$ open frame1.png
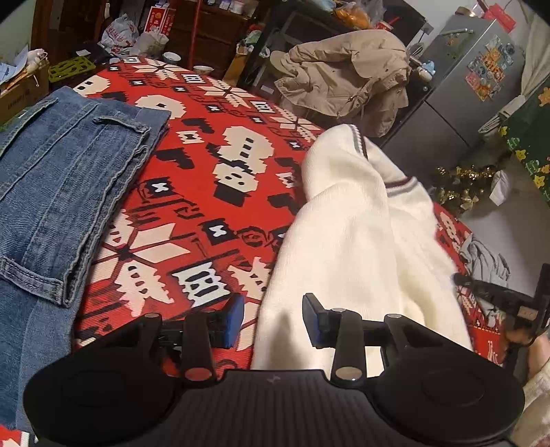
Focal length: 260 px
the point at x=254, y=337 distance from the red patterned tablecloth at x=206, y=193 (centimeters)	13.9
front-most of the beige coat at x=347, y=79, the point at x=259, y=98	point at x=259, y=98
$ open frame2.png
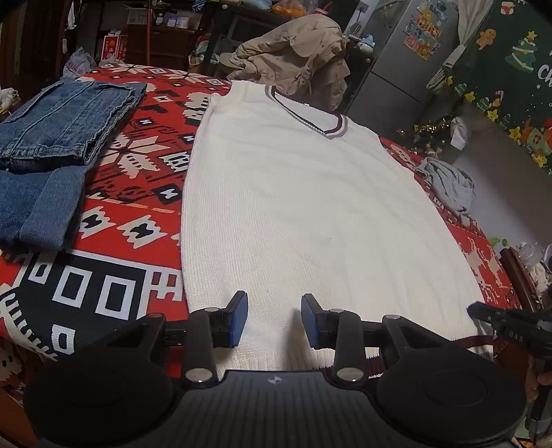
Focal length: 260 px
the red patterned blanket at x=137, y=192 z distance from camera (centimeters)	19.7
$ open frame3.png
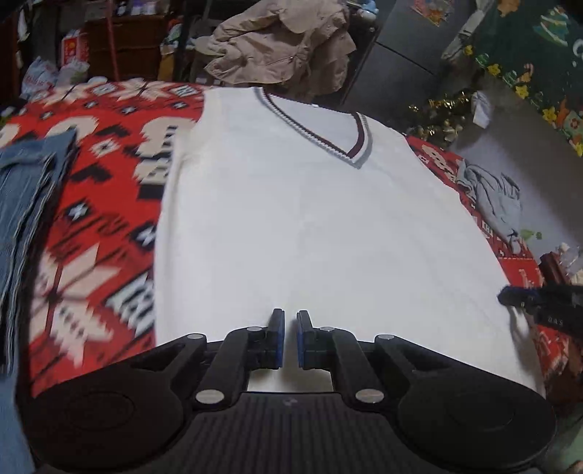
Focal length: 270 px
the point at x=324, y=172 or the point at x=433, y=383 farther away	point at x=324, y=172
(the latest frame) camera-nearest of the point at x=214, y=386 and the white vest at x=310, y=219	point at x=214, y=386
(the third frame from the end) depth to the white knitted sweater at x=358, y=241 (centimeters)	23.8
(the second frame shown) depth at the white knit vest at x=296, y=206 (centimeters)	25.7
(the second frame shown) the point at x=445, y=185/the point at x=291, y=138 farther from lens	point at x=445, y=185
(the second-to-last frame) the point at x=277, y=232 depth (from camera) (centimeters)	22.3
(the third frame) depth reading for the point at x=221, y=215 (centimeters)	20.3
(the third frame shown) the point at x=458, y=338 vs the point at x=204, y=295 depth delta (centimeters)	4.9
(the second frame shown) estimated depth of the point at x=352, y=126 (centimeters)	54.6
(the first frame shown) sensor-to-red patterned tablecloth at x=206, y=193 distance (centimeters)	23.6
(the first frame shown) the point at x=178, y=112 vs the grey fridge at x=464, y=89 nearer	point at x=178, y=112
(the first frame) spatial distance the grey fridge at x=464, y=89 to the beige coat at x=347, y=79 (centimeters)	88.2
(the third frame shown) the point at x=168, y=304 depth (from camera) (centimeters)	14.2
